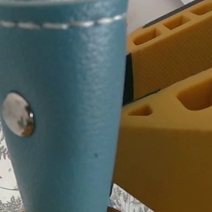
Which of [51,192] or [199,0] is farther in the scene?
[199,0]

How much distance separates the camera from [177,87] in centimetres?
7.8

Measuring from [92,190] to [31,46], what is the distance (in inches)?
0.99

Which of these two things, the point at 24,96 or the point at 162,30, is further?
the point at 162,30

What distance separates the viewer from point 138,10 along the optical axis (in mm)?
778

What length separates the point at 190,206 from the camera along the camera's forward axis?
71mm

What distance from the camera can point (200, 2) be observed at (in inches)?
4.76

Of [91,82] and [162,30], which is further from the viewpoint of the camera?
[162,30]

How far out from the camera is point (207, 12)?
110 millimetres

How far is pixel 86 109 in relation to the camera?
43mm

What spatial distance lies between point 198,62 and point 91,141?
78 millimetres

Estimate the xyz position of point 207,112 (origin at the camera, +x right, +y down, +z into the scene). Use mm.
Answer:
(21, 1, 65)

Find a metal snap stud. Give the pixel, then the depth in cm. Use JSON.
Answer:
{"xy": [18, 115], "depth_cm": 4.4}

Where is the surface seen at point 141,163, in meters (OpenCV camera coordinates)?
(0.008, 0.014, 0.075)

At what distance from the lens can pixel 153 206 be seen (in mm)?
79

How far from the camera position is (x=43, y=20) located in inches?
1.45

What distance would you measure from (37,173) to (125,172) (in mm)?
38
